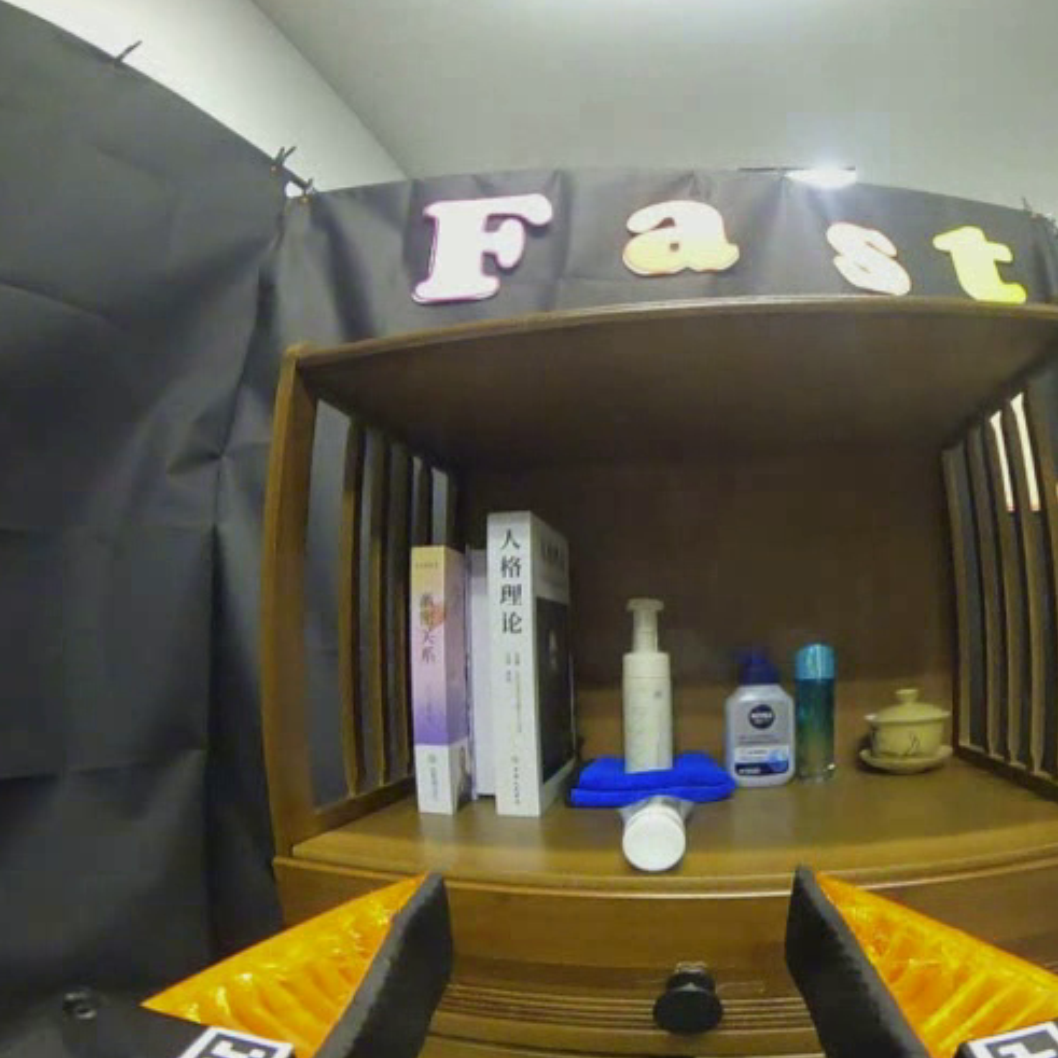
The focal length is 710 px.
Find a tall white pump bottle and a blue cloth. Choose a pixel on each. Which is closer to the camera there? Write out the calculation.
Tall white pump bottle: at (647, 666), depth ≈ 60.7 cm
Blue cloth: at (694, 778), depth ≈ 54.7 cm
Comparison: 54.7 < 60.7
Closer to the camera: blue cloth
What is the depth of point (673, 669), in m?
0.71
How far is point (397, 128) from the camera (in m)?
1.93
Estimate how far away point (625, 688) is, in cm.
61.4
